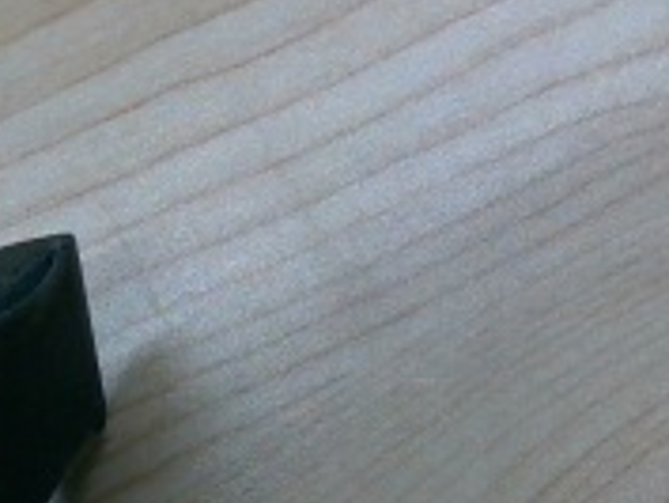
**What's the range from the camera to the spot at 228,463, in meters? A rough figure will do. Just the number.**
0.10

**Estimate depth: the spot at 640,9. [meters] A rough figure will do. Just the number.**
0.12

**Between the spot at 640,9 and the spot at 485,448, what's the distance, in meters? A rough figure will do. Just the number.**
0.07

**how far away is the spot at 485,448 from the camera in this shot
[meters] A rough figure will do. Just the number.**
0.09

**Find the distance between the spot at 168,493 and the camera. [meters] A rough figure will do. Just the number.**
0.09

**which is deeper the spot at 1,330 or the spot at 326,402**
spot at 326,402

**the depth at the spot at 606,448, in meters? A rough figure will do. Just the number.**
0.09

